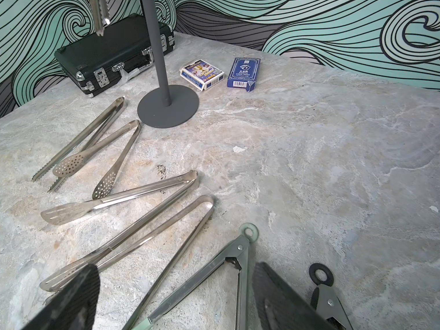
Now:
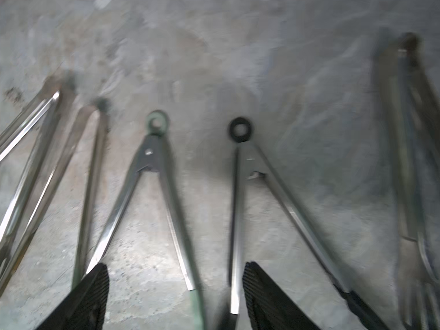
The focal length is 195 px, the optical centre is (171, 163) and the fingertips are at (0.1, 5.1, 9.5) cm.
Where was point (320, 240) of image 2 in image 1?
out of view
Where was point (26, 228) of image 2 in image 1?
[119, 253]
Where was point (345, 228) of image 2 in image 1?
out of view
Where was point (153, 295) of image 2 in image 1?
out of view
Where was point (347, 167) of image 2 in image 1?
out of view
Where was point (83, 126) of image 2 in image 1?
[194, 207]
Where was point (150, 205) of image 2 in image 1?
[220, 294]
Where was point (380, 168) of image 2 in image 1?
out of view
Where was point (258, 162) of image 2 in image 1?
[339, 312]
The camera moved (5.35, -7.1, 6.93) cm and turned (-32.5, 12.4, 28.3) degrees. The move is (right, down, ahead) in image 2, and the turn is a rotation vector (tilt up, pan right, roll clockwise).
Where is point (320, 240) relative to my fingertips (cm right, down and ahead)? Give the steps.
In image 1: out of view, so can't triangulate
Depth ≈ 18.8 cm
Right of the camera ≈ 14.3 cm
Down from the camera ≈ 7.0 cm
Offset = (right, down, depth) − fingertips = (14.3, 7.0, 18.8) − (0.1, 5.1, 9.5) = (14.2, 1.9, 9.3) cm
Between the fingers? no
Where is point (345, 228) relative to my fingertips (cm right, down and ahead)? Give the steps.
In image 1: out of view, so can't triangulate
Depth ≈ 18.7 cm
Right of the camera ≈ 16.7 cm
Down from the camera ≈ 5.9 cm
Offset = (right, down, depth) − fingertips = (16.7, 5.9, 18.7) − (0.1, 5.1, 9.5) = (16.6, 0.8, 9.2) cm
Between the fingers? no
